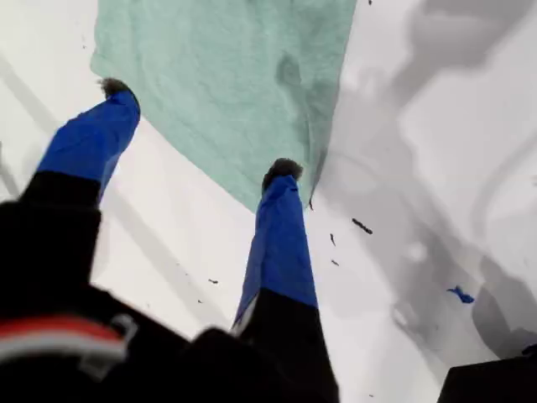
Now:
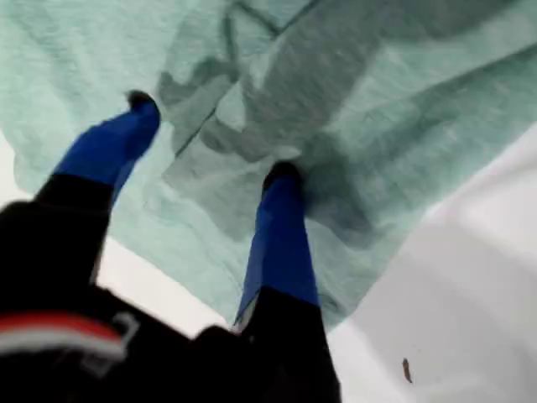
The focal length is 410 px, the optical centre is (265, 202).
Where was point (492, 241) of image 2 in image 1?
[349, 86]
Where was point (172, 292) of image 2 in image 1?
[200, 179]
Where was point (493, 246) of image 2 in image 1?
[350, 89]
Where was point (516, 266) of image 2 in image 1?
[360, 98]
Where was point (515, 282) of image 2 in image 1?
[361, 107]
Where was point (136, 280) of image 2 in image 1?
[179, 174]
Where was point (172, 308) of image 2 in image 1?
[198, 193]
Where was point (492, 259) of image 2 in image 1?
[350, 97]
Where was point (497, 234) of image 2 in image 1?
[351, 82]
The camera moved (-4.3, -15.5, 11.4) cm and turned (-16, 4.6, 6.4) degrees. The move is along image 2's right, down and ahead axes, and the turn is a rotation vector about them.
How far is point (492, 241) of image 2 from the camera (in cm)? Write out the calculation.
Match in image 1: (349, 86)
Lens distortion: small
With the camera's turn undone = (349, 86) rotated by (16, -4.6, -6.4) degrees = (302, -58)
Shift in y = -58 - 241 = -299 px
Pixels from centre = -58 - 202 = -260 px
Depth = (focal length * move down - pixels from centre * move ahead) / shift = (410 * (-15.5) - (-260) * 11.4) / (-299) = (-6355 - (-2964)) / (-299) = -3391 / (-299) = 11.3 cm
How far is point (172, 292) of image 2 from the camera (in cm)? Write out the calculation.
Match in image 1: (200, 179)
Lens distortion: small
With the camera's turn undone = (200, 179) rotated by (16, -4.6, -6.4) degrees = (152, 68)
Shift in y = 68 - 292 = -224 px
Pixels from centre = 68 - 202 = -134 px
Depth = (focal length * move down - pixels from centre * move ahead) / shift = (410 * (-15.5) - (-134) * 11.4) / (-224) = (-6355 - (-1527.6)) / (-224) = -4827.4 / (-224) = 21.6 cm
